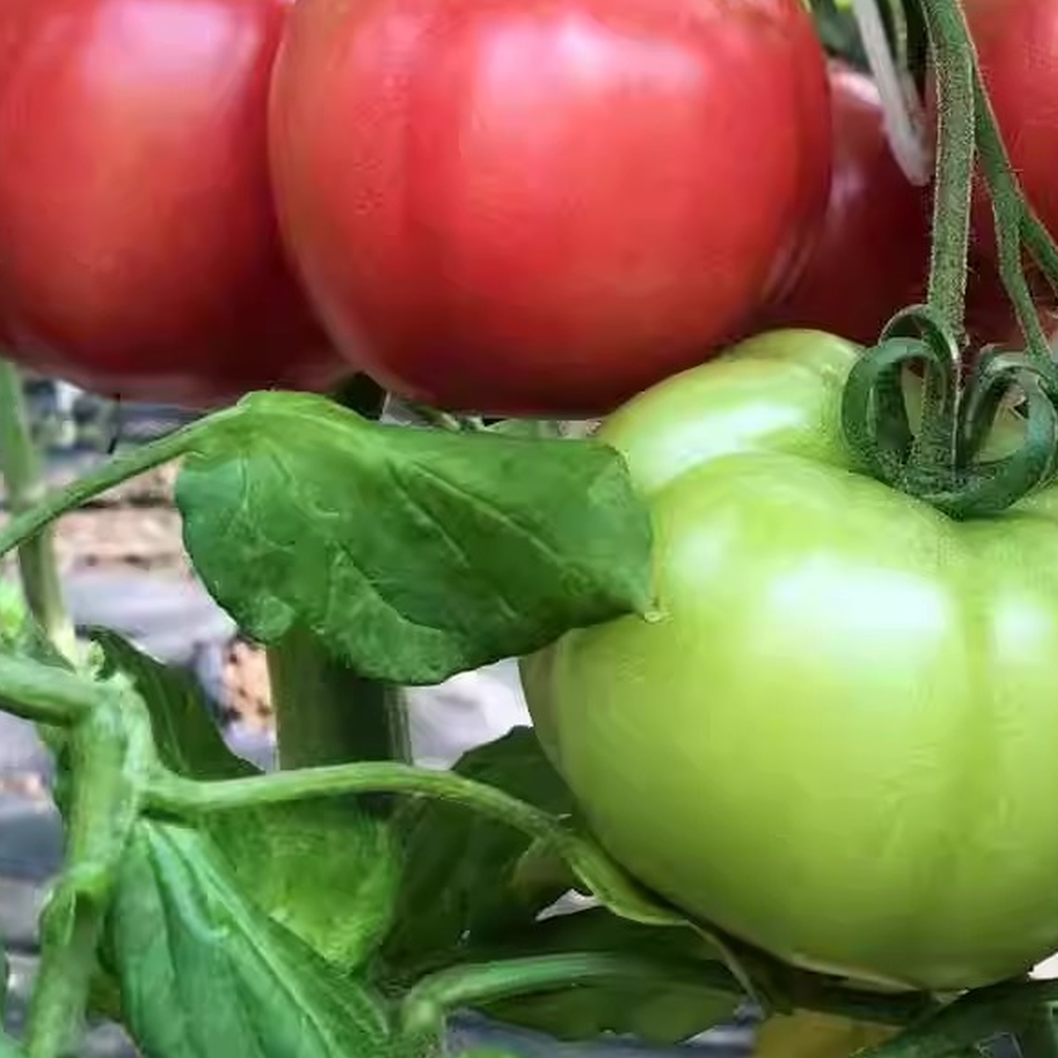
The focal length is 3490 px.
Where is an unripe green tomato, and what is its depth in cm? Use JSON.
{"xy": [867, 685], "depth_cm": 40.9}
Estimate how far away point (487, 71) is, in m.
0.452
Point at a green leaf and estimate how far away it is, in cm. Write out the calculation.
Pixel: (408, 538)
Edge pixels: (177, 505), (645, 565)
Apparent span = √((645 − 177)² + (565 − 505)²) = 472 px
Real span ≈ 5.5 cm
Distance from the camera = focal length × real span / apparent span = 3490 × 5.5 / 472 = 40.7 cm
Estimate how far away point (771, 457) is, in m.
0.429
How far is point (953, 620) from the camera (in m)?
0.411
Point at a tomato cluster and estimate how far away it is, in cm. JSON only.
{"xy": [692, 232], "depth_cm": 45.9}
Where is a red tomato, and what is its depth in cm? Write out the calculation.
Pixel: (545, 161)
Edge pixels: (274, 170), (827, 150)
Apparent span = √((827 − 274)² + (170 − 150)²) = 553 px
Real span ≈ 7.3 cm
Distance from the camera = focal length × real span / apparent span = 3490 × 7.3 / 553 = 46.1 cm
